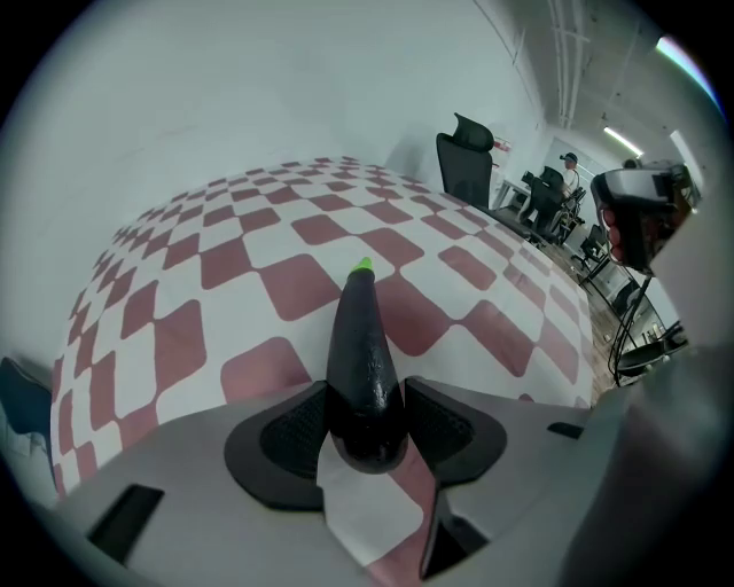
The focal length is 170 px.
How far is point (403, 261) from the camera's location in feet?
0.697

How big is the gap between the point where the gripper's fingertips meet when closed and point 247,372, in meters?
0.098

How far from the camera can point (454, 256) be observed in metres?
0.238

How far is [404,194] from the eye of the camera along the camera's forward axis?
0.392 metres

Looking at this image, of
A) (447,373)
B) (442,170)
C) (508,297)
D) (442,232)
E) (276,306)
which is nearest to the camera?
(447,373)

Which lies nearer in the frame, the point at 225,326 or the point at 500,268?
the point at 225,326

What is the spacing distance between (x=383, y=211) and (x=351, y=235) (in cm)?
11.2

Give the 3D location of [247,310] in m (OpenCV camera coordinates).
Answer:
(-0.111, 0.015, 0.145)

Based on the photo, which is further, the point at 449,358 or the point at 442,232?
the point at 442,232

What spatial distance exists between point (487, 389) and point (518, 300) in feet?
0.492

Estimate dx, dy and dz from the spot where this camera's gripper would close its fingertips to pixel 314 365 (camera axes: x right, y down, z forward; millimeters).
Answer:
(-46, 0, 13)

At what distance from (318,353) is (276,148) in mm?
755

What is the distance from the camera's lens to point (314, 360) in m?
0.125

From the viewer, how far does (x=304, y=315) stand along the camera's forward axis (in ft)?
0.489

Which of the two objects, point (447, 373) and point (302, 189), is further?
point (302, 189)

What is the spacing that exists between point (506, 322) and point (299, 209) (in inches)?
14.09

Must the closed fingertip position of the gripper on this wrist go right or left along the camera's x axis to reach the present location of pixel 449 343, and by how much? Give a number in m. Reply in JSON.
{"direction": "right", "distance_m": 0.069}

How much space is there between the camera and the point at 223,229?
0.227 meters

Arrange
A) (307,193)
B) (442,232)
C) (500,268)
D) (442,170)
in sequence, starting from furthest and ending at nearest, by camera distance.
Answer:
(442,170) → (307,193) → (442,232) → (500,268)

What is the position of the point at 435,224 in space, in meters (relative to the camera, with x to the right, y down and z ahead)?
(0.132, -0.133, 0.299)

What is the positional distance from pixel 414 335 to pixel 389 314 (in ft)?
0.098

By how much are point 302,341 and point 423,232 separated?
248mm

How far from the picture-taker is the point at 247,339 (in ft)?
0.417

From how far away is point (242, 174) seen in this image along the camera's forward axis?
458 mm

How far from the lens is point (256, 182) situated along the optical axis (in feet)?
1.272

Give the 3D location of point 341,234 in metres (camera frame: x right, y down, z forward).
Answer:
(-0.034, -0.087, 0.239)
